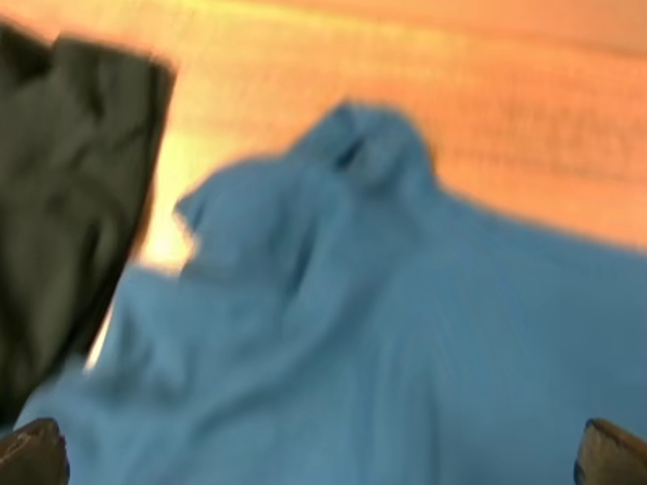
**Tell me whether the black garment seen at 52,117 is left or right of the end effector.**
That's left.

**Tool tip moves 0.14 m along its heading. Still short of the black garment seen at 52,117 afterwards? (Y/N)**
Y

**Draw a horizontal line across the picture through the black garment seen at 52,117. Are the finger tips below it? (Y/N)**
Y.

